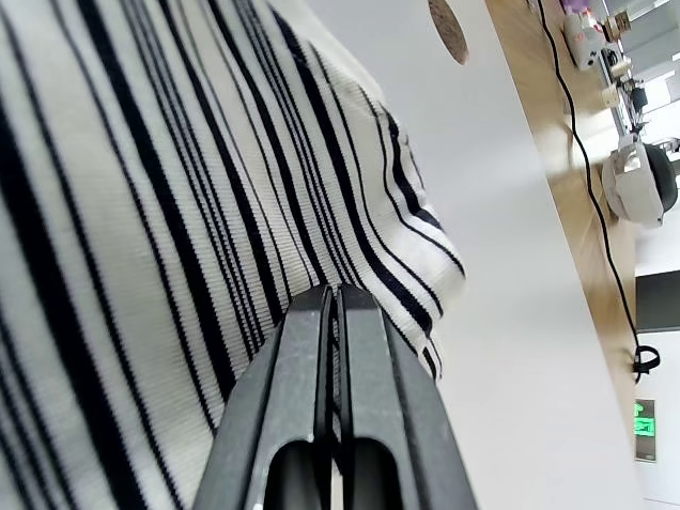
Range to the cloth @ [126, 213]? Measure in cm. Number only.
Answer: 7.4
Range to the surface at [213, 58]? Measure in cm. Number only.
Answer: 9.9
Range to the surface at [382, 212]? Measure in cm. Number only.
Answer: 13.1
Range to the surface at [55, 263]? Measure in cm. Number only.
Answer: 6.5
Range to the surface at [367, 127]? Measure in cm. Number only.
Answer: 13.5
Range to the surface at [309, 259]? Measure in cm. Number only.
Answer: 11.0
